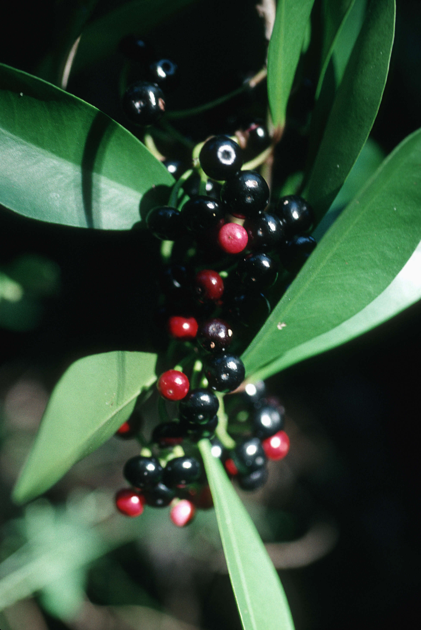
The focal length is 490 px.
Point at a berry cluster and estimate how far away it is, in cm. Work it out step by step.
Pixel: (210, 310)
Edge pixels: (176, 68), (187, 522)
Size in pixels = √((187 - 176)² + (522 - 68)²) = 454 px
Physical size ≈ 7.3 cm
Depth = focal length × physical size / size in pixels = 490 × 7.3 / 454 = 7.9 cm
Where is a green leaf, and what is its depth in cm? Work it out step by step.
Pixel: (84, 414)
Edge pixels: (13, 498), (136, 353)
Size in pixels = √((136 - 13)² + (498 - 353)²) = 190 px
Physical size ≈ 2.7 cm
Depth = focal length × physical size / size in pixels = 490 × 2.7 / 190 = 7.0 cm
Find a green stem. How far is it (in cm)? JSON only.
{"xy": [177, 188], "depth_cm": 7.7}
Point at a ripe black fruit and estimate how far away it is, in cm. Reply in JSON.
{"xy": [245, 194], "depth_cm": 7.1}
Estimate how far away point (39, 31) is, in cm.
10.9
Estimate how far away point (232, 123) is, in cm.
9.4
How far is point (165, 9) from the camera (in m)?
0.089
